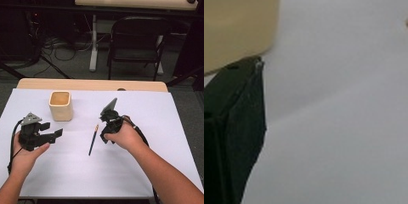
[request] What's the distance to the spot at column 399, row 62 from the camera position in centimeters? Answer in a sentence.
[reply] It's about 26.0 centimetres away.
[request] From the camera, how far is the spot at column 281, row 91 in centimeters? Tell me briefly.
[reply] Somewhere near 23.4 centimetres.
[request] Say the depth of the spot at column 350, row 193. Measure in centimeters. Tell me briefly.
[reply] About 20.0 centimetres from the camera.
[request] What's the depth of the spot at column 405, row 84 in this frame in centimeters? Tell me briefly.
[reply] Depth: 24.9 centimetres.
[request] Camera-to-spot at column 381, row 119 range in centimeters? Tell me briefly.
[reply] Approximately 23.0 centimetres.
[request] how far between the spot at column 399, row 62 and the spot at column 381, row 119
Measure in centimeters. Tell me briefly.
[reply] Estimated: 5.7 centimetres.
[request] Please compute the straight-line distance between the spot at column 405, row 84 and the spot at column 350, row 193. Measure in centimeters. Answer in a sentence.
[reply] I get 9.6 centimetres.
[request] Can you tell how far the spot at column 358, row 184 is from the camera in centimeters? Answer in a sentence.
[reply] That's 20.4 centimetres.
